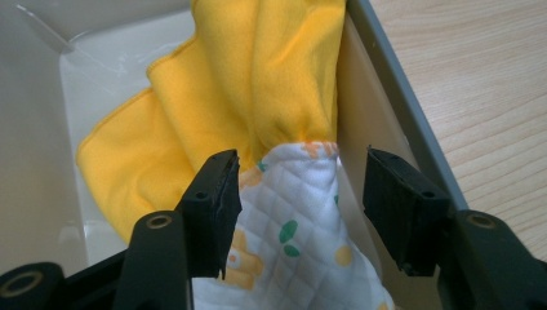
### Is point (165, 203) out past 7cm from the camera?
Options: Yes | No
Yes

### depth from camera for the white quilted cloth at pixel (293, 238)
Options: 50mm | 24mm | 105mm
105mm

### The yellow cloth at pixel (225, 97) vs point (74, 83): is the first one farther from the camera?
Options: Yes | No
No

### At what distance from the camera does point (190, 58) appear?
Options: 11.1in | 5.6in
5.6in

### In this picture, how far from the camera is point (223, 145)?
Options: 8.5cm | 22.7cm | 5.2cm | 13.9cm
13.9cm

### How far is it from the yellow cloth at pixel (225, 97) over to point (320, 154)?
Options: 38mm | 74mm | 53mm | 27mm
53mm

